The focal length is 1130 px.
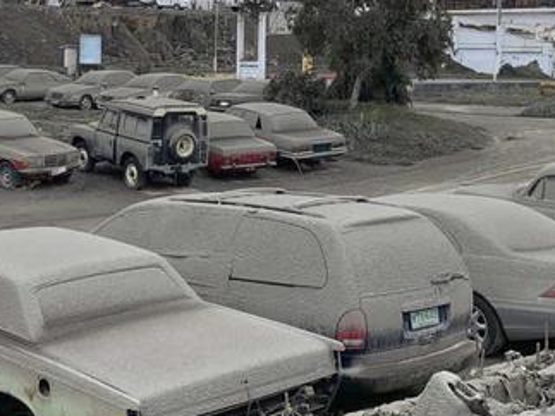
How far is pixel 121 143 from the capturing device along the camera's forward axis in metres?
24.1

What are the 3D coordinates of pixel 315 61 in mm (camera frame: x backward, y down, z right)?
(-39903, -5115, 1301)

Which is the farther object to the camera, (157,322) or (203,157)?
(203,157)

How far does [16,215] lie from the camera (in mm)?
21011

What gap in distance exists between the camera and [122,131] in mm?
24195

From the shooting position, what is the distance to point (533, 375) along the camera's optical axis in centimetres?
811

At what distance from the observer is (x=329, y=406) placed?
7736 millimetres

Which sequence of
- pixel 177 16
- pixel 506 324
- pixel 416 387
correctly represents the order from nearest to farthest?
1. pixel 416 387
2. pixel 506 324
3. pixel 177 16

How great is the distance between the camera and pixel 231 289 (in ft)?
29.7

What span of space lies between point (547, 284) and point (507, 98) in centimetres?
4559

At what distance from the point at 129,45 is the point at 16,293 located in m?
66.2

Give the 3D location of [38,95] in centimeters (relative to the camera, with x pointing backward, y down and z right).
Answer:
(-3986, -400, -846)

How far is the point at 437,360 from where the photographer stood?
28.5 feet

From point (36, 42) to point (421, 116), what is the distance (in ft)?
123

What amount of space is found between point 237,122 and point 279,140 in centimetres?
146

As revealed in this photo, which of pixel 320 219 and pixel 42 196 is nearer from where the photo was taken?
pixel 320 219

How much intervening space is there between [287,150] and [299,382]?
20.2 meters

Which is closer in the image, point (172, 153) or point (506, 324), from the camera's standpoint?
point (506, 324)

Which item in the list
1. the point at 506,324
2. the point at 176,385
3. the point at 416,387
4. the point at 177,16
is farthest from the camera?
the point at 177,16

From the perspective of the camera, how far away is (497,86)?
6111 centimetres

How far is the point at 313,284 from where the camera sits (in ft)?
28.1

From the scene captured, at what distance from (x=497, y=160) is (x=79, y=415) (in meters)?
26.1

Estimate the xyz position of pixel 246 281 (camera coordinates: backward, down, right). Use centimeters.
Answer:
(-899, 58, -25)
